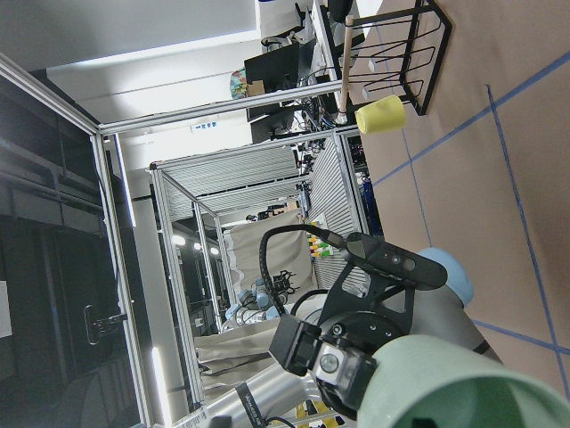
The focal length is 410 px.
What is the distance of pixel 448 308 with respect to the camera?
380 mm

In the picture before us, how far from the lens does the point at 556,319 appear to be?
64.3 centimetres

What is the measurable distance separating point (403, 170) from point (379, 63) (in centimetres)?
30.9

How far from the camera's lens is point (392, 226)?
1.371 metres

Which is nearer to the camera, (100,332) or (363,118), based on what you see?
(363,118)

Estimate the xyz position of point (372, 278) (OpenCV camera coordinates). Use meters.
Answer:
(0.075, 0.057, 0.356)

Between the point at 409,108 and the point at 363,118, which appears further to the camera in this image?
the point at 409,108

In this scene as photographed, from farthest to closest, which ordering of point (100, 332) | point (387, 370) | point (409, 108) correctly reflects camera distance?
point (100, 332) > point (409, 108) > point (387, 370)

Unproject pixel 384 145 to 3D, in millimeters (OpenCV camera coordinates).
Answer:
(305, -208, 1279)

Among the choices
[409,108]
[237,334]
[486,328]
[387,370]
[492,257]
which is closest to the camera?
[387,370]

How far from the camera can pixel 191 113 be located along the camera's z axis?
4.789 ft

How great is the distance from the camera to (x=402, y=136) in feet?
3.648

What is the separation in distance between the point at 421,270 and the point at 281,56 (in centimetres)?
221.4

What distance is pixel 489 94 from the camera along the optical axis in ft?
2.258

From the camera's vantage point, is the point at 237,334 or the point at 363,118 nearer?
the point at 363,118

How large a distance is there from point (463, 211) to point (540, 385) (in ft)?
2.387

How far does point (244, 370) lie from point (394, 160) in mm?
1266

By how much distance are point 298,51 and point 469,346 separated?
2.254 metres

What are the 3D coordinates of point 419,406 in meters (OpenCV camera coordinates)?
(0.078, 0.113, 0.241)

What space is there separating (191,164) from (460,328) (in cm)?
215.4

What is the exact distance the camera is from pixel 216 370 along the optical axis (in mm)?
1924

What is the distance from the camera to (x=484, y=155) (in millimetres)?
740

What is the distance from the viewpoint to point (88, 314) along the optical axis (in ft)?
4.365
